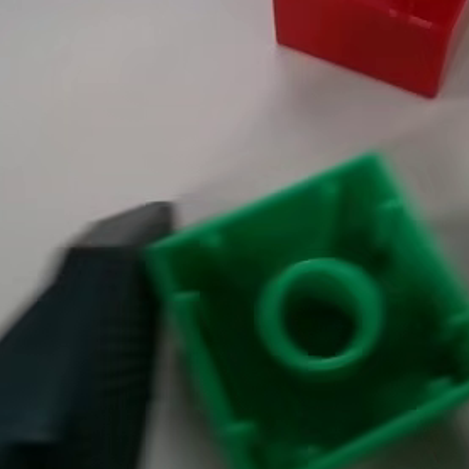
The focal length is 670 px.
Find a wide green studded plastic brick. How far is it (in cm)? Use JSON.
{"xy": [332, 334], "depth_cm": 8.6}
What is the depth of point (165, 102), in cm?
11.5
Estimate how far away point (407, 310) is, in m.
0.085
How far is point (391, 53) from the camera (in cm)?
11.0
